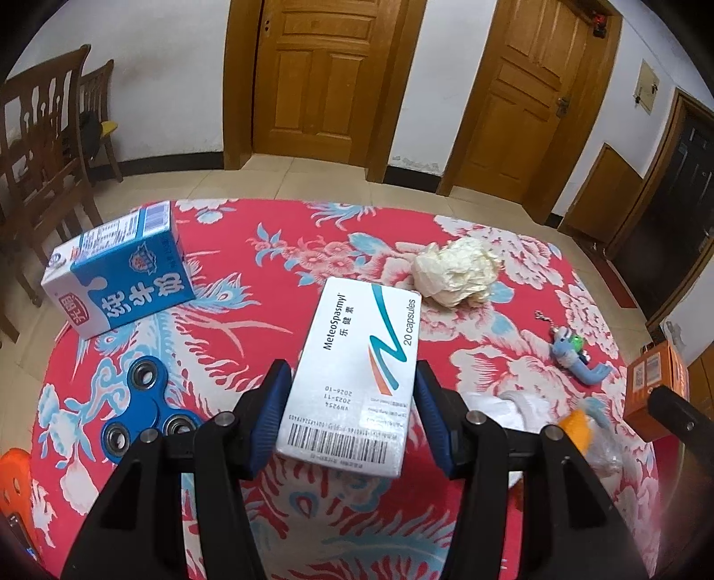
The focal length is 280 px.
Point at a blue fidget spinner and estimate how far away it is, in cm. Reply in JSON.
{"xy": [147, 377], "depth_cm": 12.5}
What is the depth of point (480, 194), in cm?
178.8
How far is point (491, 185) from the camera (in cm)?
177.7
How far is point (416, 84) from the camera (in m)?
1.096
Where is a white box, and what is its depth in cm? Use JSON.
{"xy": [346, 417], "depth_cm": 9.8}
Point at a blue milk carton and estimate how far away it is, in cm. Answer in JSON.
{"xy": [122, 271], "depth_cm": 12.5}
